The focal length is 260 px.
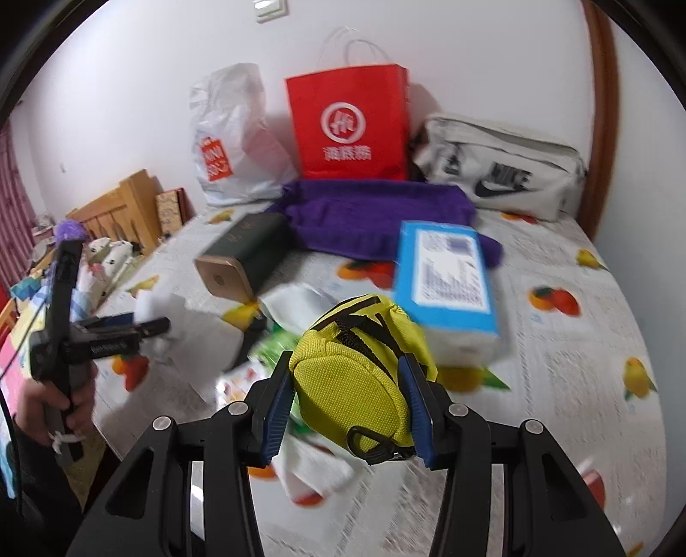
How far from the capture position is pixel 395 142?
1.437 feet

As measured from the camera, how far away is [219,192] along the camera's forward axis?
544mm

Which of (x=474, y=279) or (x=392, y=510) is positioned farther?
(x=474, y=279)

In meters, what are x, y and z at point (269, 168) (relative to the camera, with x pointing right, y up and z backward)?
(-0.169, 0.265, -0.507)

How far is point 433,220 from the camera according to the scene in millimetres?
413

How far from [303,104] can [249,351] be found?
47.4 centimetres

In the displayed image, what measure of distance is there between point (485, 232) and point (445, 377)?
286mm

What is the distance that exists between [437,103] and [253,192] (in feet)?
1.520

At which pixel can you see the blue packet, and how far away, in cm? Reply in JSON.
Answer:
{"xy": [446, 274], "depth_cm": 22.6}

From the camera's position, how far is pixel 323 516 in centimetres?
13.4

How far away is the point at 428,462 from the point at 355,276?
27.7cm

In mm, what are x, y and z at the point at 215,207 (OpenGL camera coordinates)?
(-342, 216, -591)

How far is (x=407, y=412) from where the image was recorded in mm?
89

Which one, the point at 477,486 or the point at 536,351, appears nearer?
the point at 477,486

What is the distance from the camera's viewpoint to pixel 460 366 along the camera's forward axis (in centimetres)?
21.9

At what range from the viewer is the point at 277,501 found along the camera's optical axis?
0.143m

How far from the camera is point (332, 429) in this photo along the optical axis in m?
0.095
